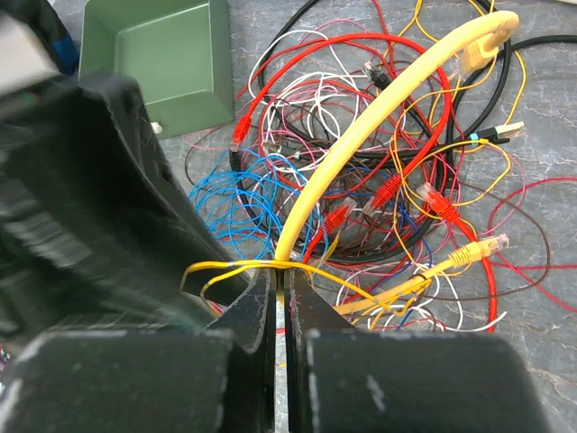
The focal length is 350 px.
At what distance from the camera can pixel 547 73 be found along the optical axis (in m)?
0.34

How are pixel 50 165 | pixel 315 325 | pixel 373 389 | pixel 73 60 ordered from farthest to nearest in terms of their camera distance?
pixel 73 60 > pixel 50 165 > pixel 315 325 > pixel 373 389

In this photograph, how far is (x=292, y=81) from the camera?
16.46 inches

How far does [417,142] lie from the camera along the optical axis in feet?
1.15

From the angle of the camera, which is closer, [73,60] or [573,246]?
[573,246]

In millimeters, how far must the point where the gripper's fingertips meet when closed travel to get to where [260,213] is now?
238

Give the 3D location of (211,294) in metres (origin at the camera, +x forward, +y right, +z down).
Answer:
(0.168, -0.036, 0.037)

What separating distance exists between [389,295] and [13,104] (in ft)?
0.99

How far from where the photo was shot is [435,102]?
360 mm

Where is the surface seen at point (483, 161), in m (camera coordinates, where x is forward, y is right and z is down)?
(0.340, 0.191, -0.055)

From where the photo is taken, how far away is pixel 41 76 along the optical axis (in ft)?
0.41

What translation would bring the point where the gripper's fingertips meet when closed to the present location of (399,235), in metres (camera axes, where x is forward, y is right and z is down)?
(0.185, 0.109, -0.003)

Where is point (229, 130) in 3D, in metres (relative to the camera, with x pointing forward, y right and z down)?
(0.426, -0.069, -0.105)

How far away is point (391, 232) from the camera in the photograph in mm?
341

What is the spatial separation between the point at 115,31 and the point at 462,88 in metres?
0.47

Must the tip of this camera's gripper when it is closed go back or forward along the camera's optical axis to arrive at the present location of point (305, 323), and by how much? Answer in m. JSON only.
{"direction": "back", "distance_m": 0.068}

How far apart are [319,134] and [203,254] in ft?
0.87

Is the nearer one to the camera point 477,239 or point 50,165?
point 50,165

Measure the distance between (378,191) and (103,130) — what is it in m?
0.25

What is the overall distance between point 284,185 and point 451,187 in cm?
16.3

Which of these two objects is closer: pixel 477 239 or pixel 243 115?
pixel 477 239

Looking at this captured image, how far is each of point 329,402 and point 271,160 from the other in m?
0.36

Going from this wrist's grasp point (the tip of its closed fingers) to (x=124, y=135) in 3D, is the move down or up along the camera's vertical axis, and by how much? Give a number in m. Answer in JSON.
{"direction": "up", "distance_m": 0.051}

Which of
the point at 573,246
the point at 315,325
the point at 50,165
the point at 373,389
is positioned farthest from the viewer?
the point at 573,246

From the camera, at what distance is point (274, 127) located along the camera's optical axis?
400mm

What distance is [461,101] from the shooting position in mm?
359

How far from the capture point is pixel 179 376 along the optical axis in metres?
0.03
